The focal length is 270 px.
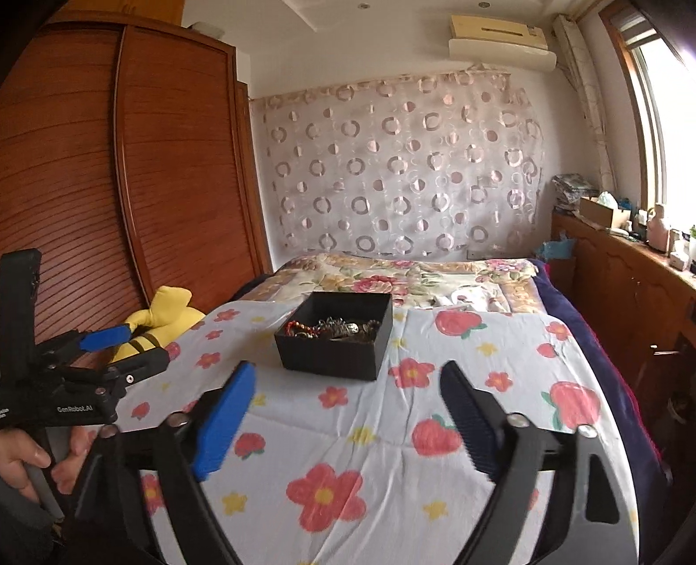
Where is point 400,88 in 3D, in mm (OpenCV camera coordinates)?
(402, -1503, 1668)

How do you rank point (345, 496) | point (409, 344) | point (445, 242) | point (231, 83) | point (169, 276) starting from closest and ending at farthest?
point (345, 496), point (409, 344), point (169, 276), point (231, 83), point (445, 242)

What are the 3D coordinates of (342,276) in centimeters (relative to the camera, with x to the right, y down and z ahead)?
(-2.5, -2.8, 134.5)

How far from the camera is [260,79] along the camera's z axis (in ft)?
6.140

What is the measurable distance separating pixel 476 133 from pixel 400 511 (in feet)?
7.183

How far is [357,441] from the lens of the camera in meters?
0.229

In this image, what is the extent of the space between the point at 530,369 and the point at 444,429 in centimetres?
14.9

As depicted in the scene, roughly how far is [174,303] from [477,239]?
204.8cm

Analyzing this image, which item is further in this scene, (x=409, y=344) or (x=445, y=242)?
(x=445, y=242)

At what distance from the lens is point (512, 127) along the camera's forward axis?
59.87 inches

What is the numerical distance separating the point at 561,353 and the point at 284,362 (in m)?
0.386

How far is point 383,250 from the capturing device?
223.2 centimetres

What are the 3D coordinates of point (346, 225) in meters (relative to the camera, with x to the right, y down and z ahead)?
(-0.009, -0.480, 2.227)

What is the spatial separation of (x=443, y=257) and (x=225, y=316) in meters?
1.925

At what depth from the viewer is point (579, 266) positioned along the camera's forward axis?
4.263 ft

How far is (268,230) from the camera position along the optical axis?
2.432 metres

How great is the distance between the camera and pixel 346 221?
2.219 meters

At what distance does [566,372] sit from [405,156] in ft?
6.463

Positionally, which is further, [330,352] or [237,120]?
[237,120]

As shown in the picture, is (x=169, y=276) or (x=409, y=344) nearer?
(x=409, y=344)

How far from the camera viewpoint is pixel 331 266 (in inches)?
57.29

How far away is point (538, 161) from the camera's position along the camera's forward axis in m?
1.551

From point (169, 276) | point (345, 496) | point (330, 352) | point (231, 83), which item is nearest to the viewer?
point (345, 496)
